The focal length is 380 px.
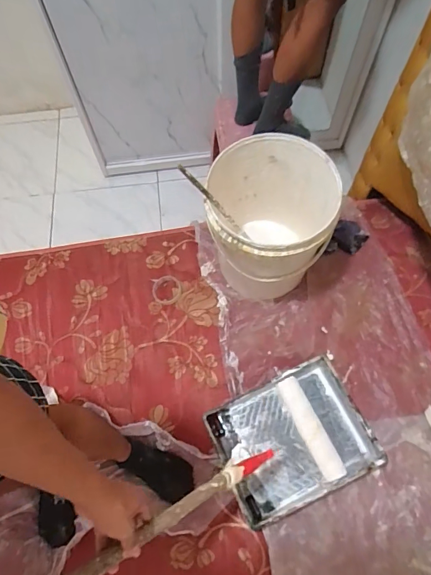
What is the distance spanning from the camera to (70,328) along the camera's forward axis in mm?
1104

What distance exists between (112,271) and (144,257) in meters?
0.105

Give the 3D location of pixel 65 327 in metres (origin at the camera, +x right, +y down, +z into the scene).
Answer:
(-0.433, 0.116, 1.103)

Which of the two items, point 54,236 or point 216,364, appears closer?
point 216,364

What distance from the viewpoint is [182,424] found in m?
1.031

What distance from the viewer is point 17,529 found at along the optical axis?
0.935 m

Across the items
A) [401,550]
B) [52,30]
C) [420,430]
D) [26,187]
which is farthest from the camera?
[26,187]

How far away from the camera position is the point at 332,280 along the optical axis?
1113 mm

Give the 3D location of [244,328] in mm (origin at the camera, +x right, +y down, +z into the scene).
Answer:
(80, 115, 1079)

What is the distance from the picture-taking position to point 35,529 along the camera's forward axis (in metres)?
0.948

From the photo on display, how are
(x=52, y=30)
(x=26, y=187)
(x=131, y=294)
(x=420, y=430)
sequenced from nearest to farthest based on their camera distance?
1. (x=420, y=430)
2. (x=131, y=294)
3. (x=52, y=30)
4. (x=26, y=187)

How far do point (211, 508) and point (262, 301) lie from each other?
0.542 m

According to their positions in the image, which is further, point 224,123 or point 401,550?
point 224,123

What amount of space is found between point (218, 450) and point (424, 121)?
2.814ft

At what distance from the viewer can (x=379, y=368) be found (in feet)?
3.315

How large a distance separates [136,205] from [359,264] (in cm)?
105.5

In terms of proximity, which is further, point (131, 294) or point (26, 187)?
point (26, 187)

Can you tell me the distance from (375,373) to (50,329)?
0.909 metres

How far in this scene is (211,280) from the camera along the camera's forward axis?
3.744 feet

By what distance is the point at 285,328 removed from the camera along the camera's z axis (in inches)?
41.84

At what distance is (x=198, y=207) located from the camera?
1.747 meters

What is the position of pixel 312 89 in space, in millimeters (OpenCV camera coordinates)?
(505, -1028, 1988)

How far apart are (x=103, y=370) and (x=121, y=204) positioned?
93.4 centimetres
